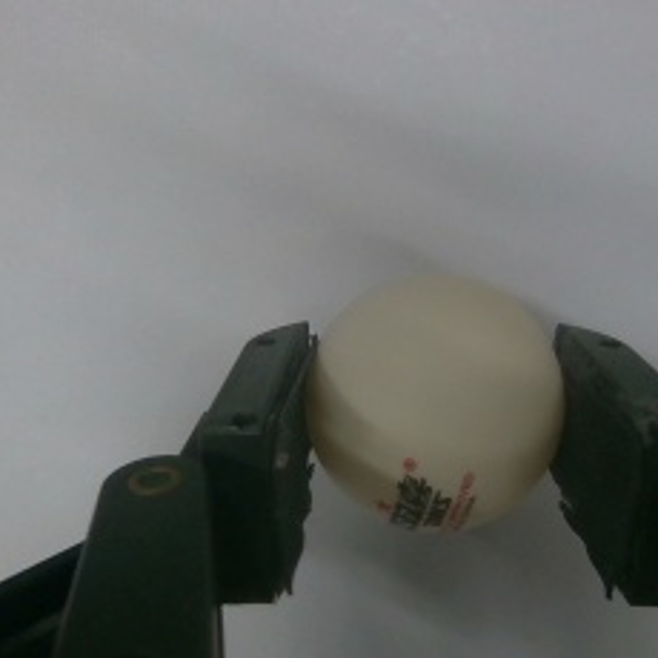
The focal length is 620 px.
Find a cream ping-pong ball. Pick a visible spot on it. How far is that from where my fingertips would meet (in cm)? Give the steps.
Where the fingertips would meet: pixel (416, 390), depth ≈ 11.2 cm
Cream ping-pong ball: pixel (433, 384), depth ≈ 8.5 cm
Forward = object depth - fingertip depth = 8.5 - 11.2 = -2.7 cm
Right of the fingertips ≈ 0.0 cm
Down from the fingertips ≈ -0.3 cm
Distance = √(forward² + right² + down²) = √((-2.7)² + 0.0² + (-0.3)²) = 2.7 cm
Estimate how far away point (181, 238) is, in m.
0.140
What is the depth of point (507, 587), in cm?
12.2
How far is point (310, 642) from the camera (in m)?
0.120
